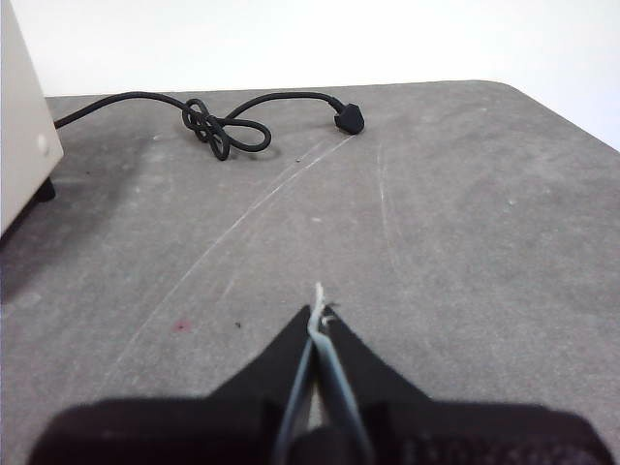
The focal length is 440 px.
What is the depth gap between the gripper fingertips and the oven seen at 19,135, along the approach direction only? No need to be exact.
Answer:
24 cm
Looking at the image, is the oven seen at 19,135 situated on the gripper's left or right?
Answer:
left
